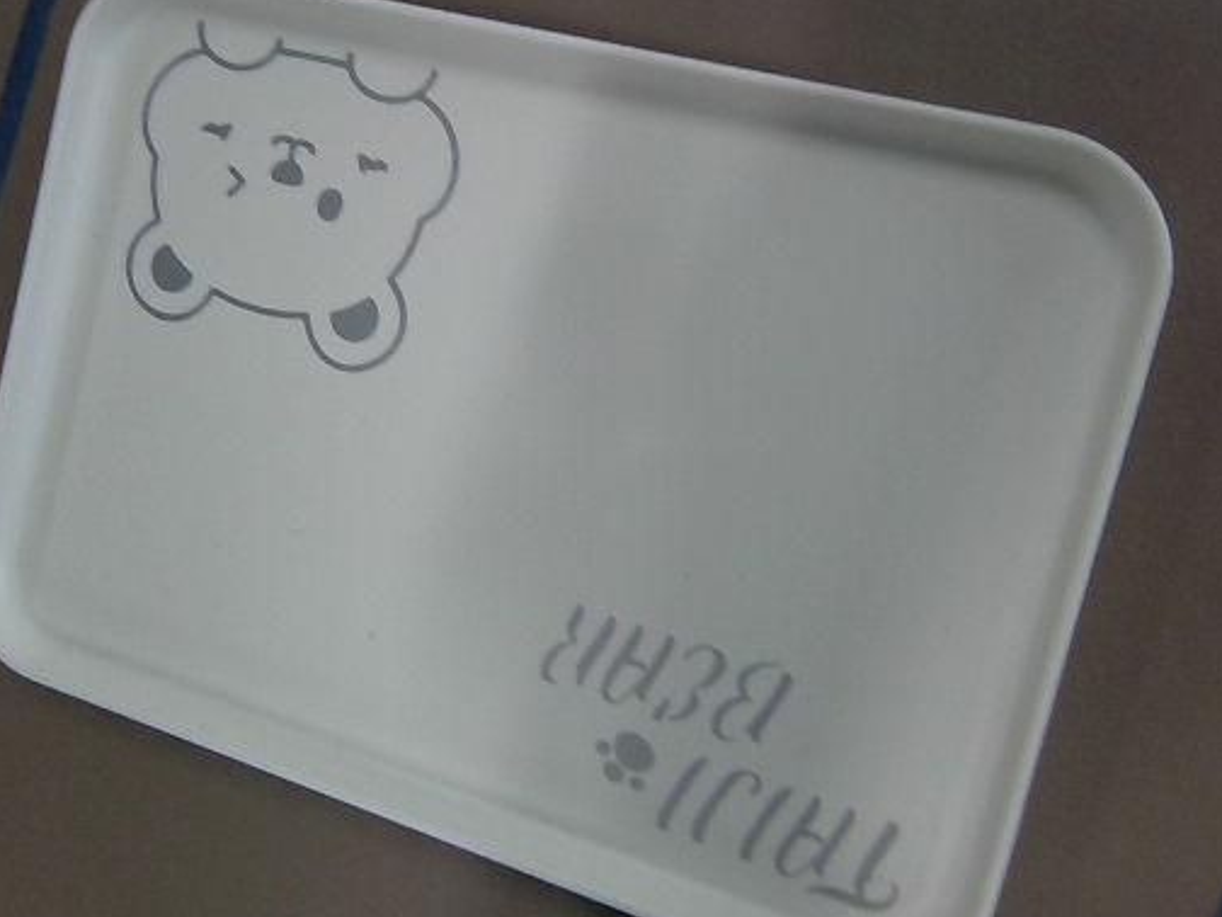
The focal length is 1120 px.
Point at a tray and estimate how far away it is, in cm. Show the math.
Position in the image: (566, 447)
Opposite edges: (8, 356), (1084, 578)
Span in pixels = sqrt((1084 - 8)^2 + (578 - 356)^2) = 1099 px
True span ≈ 31.3 cm
Distance from the camera = focal length * true span / span in pixels = 1120 * 31.3 / 1099 = 31.9 cm
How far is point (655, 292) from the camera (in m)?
0.306
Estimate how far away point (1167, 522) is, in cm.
27.5
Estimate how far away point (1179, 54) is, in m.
0.274
